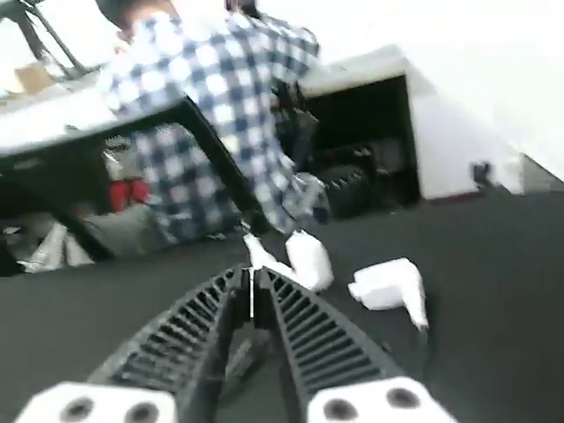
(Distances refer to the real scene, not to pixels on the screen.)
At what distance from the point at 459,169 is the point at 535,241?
0.977 metres

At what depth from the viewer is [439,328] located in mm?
299

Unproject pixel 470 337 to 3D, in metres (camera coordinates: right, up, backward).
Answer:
(0.136, -0.093, -0.284)

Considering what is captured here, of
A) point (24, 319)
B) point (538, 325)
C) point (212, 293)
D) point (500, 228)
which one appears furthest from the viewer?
point (24, 319)

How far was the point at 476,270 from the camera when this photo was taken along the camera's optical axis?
1.107 feet

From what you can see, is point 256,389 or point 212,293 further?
point 256,389

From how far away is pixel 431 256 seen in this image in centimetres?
37.0

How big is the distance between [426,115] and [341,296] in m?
1.004

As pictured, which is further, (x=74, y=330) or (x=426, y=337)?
(x=74, y=330)

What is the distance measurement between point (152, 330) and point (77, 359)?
379 mm

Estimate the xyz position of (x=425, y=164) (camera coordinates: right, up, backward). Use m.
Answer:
(0.464, 0.133, -1.257)

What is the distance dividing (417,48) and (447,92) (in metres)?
0.167

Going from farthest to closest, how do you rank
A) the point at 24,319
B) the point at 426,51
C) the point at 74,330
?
the point at 426,51 → the point at 24,319 → the point at 74,330

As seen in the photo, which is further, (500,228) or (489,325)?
(500,228)

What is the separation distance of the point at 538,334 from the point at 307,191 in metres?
0.615

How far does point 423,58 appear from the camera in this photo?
1.204m

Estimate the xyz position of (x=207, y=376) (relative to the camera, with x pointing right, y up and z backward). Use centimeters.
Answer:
(-1.6, -3.8, -9.0)

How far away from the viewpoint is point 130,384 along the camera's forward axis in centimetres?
8.2

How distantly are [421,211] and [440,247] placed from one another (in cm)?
6.8

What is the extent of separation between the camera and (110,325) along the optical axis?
44.1cm

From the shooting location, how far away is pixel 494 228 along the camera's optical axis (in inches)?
14.82

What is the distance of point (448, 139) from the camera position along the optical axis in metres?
1.223

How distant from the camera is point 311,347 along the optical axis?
0.093m
